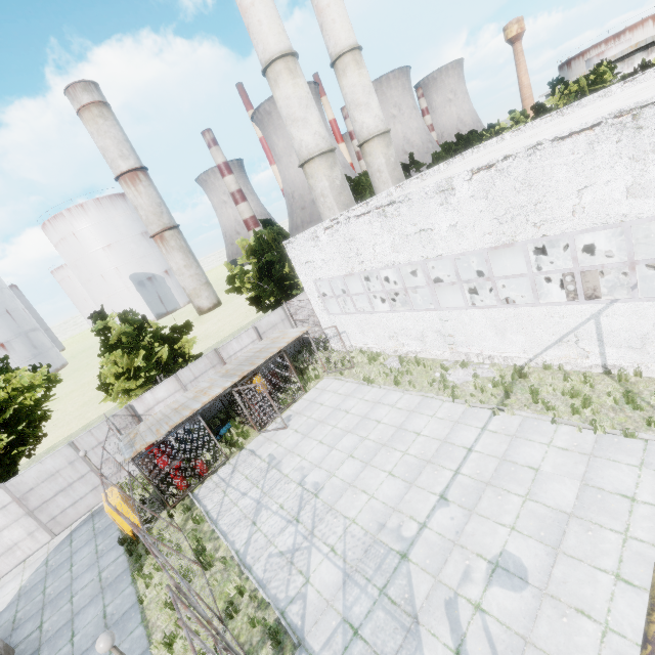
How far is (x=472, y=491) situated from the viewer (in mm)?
9516

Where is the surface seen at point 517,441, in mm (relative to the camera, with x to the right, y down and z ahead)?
(6010, 3612, 10367)

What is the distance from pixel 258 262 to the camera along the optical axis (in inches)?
1084

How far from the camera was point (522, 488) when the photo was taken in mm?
9000

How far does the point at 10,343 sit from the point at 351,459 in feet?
319

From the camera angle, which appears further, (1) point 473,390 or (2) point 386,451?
(1) point 473,390

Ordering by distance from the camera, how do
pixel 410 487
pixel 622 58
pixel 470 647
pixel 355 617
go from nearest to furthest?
pixel 470 647 < pixel 355 617 < pixel 410 487 < pixel 622 58

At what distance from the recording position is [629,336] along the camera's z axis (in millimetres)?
10258

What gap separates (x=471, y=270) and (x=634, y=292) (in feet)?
29.6

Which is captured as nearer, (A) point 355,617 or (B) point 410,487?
(A) point 355,617

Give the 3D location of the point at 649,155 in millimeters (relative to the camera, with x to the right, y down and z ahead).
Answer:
(7859, -4210, 7996)

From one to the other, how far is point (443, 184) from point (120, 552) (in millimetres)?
19221

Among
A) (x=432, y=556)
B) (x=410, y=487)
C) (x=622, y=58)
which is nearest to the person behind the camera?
(x=432, y=556)

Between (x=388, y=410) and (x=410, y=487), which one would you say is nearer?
(x=410, y=487)

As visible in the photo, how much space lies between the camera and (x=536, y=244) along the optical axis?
15.8 meters

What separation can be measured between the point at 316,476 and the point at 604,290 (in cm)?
1176

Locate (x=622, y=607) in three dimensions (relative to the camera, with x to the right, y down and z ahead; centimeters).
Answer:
(562, 533, 623)

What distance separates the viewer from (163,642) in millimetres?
9344

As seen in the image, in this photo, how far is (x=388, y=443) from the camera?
12.6m

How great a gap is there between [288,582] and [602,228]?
13552 mm

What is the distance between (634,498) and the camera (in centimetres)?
771

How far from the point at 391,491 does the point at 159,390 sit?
1491 centimetres

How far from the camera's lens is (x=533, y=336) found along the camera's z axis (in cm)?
1241
